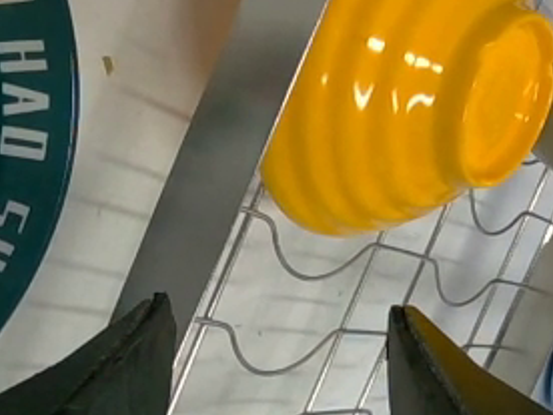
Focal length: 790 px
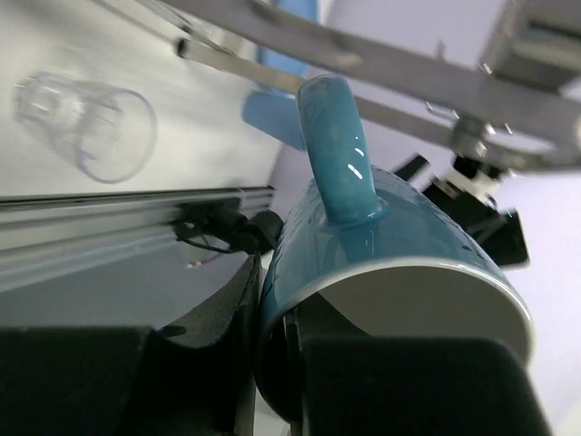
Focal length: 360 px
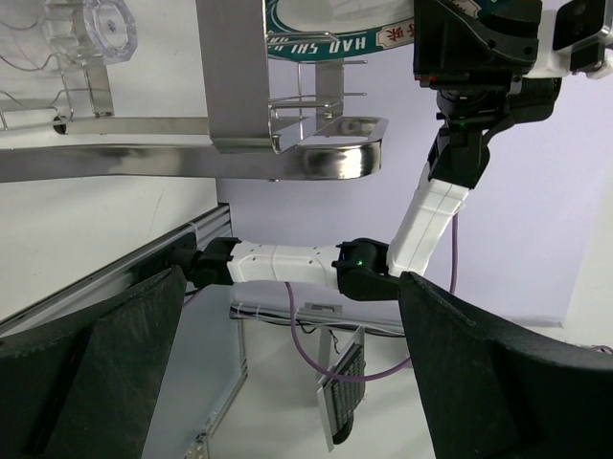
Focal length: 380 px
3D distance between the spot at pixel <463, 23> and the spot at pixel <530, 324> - 91.6 cm
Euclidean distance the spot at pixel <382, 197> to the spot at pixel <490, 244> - 29.0 cm
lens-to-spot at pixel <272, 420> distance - 130.8 cm
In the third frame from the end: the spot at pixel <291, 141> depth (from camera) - 23.3 cm
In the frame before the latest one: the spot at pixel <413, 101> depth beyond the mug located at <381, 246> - 71.6 cm
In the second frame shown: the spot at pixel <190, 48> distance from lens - 44.6 cm
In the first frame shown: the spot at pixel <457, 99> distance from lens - 22.9 cm
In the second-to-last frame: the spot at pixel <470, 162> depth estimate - 42.9 cm
